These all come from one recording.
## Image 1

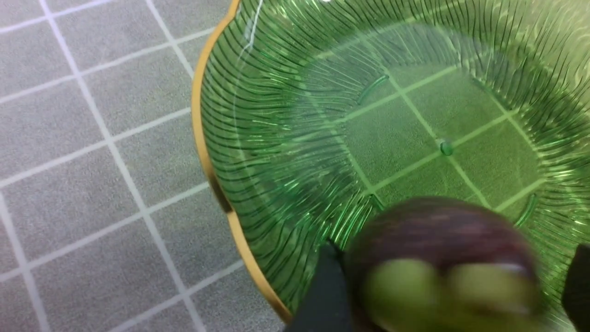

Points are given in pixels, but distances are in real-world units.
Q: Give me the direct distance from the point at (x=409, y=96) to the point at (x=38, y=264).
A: Roughly 19.5 centimeters in a straight line.
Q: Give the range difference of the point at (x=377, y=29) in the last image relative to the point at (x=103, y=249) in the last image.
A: Close to 7.3 centimeters.
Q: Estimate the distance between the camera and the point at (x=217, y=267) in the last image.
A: Its depth is about 17.3 centimeters.
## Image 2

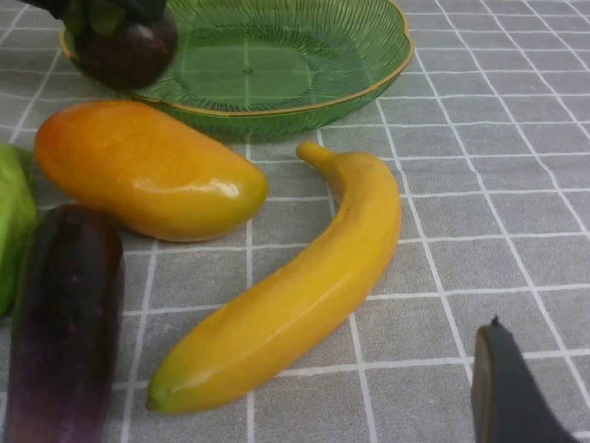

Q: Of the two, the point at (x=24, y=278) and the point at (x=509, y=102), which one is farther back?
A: I'd go with the point at (x=509, y=102).
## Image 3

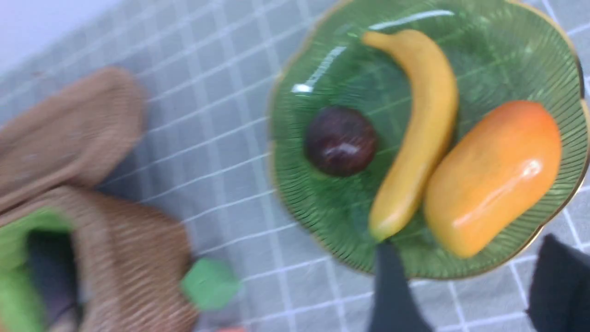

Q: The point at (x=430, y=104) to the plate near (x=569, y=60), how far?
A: Looks like 10.4 centimeters.
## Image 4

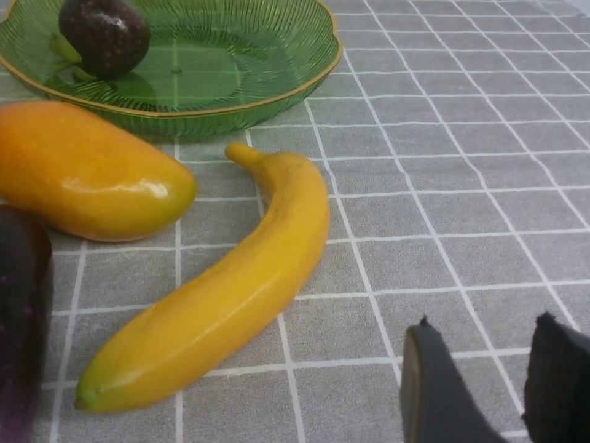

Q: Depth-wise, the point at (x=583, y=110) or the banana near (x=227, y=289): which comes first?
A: Going with the banana near (x=227, y=289).
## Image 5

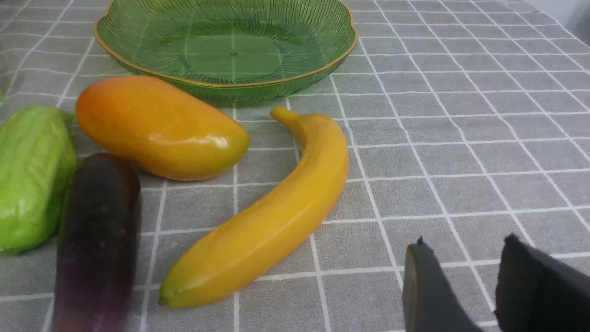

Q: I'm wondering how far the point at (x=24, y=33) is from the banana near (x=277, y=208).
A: They're about 39.6 centimeters apart.
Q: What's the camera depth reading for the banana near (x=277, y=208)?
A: 23.1 centimeters, roughly.
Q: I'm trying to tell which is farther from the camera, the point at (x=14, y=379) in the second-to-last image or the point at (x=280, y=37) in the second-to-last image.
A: My answer is the point at (x=280, y=37) in the second-to-last image.
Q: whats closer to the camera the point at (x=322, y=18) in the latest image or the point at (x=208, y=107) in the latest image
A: It's the point at (x=208, y=107) in the latest image.
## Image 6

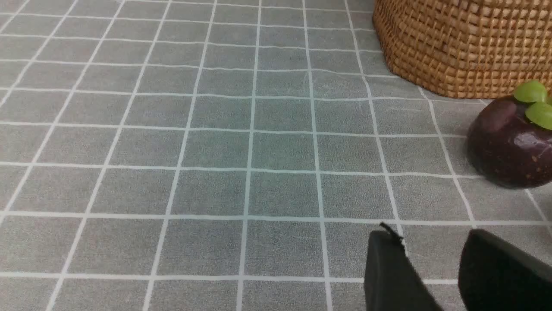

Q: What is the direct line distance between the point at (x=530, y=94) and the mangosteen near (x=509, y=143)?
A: Approximately 3.4 centimeters.
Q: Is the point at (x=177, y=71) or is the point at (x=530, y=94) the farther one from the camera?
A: The farther one is the point at (x=177, y=71).
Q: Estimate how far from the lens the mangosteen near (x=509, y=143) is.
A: It's about 23.7 centimeters away.
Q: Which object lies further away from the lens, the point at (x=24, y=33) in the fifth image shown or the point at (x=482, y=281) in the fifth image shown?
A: My answer is the point at (x=24, y=33) in the fifth image shown.
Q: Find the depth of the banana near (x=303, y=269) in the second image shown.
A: I'd say 23.4 centimeters.
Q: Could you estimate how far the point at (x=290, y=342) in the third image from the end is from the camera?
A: Its depth is about 25.6 centimeters.
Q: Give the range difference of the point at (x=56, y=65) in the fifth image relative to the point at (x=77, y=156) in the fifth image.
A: 11.8 centimeters farther.
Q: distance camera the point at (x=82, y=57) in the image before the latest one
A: It's 42.0 centimeters away.
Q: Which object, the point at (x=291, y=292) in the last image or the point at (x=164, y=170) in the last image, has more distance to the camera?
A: The point at (x=164, y=170) in the last image is further away.
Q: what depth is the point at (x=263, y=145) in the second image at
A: Roughly 37.2 centimeters from the viewpoint.
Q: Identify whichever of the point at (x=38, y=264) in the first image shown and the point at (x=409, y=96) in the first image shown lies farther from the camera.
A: The point at (x=409, y=96) in the first image shown.
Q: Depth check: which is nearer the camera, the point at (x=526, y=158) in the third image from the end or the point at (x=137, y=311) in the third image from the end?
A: The nearer one is the point at (x=137, y=311) in the third image from the end.
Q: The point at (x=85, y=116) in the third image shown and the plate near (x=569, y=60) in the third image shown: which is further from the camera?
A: The point at (x=85, y=116) in the third image shown is further away.
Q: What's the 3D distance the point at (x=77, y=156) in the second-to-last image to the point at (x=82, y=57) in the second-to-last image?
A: Around 18.3 centimeters, point to point.
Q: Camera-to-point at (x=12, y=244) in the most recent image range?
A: It's 21.9 centimeters away.
